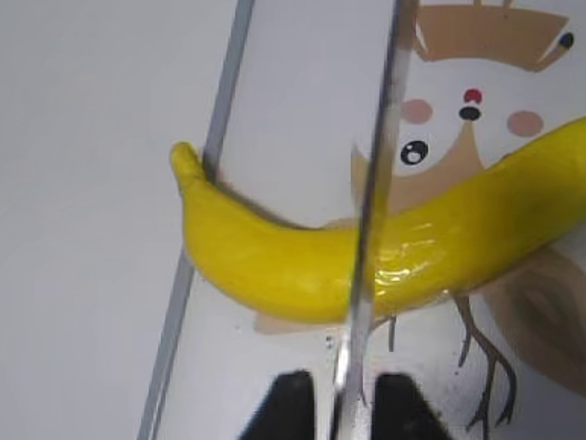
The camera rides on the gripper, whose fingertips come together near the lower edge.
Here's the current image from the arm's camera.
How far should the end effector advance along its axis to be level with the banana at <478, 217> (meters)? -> That'd be 0.138 m.
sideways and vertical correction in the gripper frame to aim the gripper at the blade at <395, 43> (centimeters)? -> Shift 2.4 cm right and 3.8 cm up.
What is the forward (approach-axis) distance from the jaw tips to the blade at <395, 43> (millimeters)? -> Looks like 216 mm.
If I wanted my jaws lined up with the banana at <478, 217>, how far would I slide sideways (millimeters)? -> Approximately 48 mm right.
